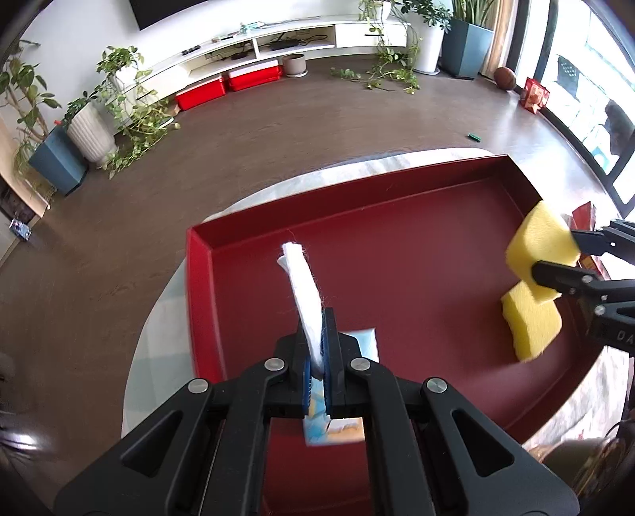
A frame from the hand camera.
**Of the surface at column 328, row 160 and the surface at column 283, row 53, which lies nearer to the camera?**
The surface at column 328, row 160.

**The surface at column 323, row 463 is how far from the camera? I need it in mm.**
130mm.

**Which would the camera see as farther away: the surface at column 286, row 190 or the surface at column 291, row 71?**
The surface at column 291, row 71.

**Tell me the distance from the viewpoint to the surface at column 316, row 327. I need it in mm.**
97mm.

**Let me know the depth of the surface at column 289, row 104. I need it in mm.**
1171mm.

